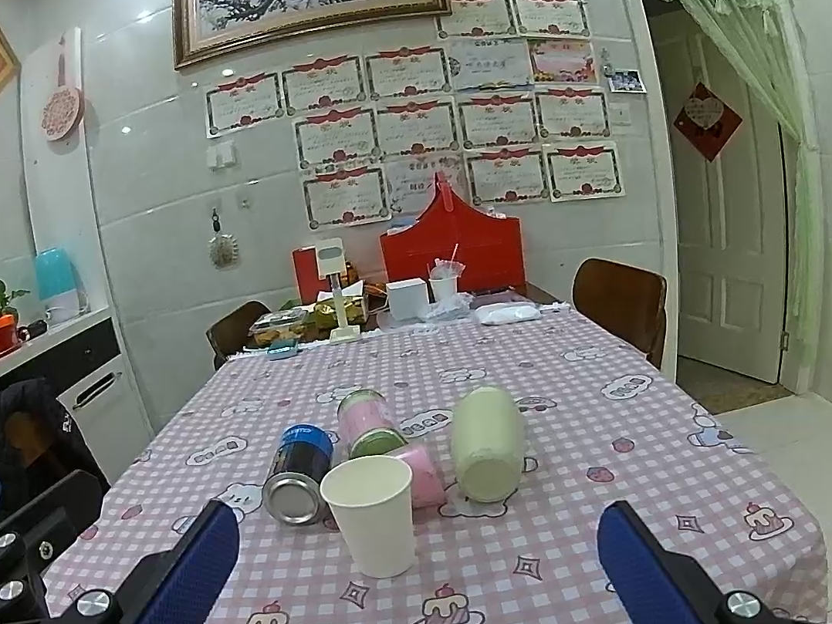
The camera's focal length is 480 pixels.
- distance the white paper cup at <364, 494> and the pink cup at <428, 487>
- about 0.090 meters
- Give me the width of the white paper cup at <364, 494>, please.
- about 0.060 meters
